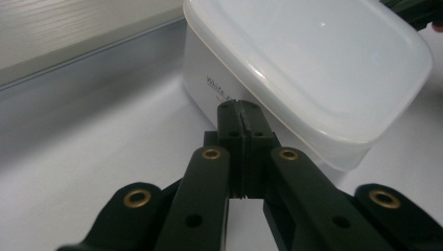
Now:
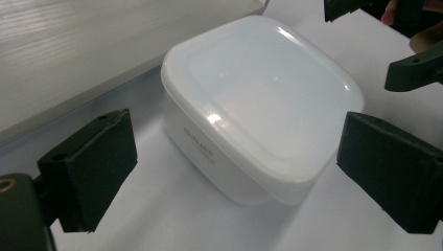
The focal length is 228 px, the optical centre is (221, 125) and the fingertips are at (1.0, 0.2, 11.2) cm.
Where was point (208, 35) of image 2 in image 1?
out of view
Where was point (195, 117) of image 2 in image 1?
[223, 53]
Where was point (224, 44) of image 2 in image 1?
out of view
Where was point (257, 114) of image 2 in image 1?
[299, 59]
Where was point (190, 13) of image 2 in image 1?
out of view
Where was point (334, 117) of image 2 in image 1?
[397, 75]
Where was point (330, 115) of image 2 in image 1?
[391, 72]
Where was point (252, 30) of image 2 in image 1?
out of view
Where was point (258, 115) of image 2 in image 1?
[301, 60]
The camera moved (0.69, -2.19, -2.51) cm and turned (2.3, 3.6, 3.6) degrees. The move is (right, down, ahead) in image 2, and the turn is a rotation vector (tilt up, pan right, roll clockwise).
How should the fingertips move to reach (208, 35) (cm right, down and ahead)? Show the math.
Match in image 1: out of view, so can't triangulate
Estimated depth ≈ 15.7 cm
Right of the camera = (x - centre x) × depth / focal length = (208 - 221) × 15.7 / 228 = -0.9 cm
Down from the camera = (y - centre y) × depth / focal length = (35 - 125) × 15.7 / 228 = -6.2 cm
Offset = (right, down, depth) - fingertips = (-0.9, -6.2, 15.7) - (1.0, 0.2, 11.2) = (-1.9, -6.4, 4.5) cm
Is that point where the fingertips would close? no
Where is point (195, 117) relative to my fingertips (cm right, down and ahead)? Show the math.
Match in image 1: (223, 53)
Lens distortion: small
With the camera's turn undone = (223, 53) rotated by (-2.3, -3.6, -3.6) degrees = (205, 63)
Shift in y = 63 - 117 = -54 px
Pixels from centre = 63 - 125 = -62 px
Depth = (focal length × move down - pixels from centre × move ahead) / shift = (228 × (-2.19) - (-62) × (-2.51)) / (-54) = (-499.32 - 155.62) / (-54) = -654.94 / (-54) = 12.1 cm
Right of the camera = (x - centre x) × depth / focal length = (195 - 221) × 12.1 / 228 = -1.4 cm
Down from the camera = (y - centre y) × depth / focal length = (117 - 125) × 12.1 / 228 = -0.4 cm
Offset = (right, down, depth) - fingertips = (-1.4, -0.4, 12.1) - (1.0, 0.2, 11.2) = (-2.4, -0.6, 0.9) cm
Is that point where the fingertips would close? maybe
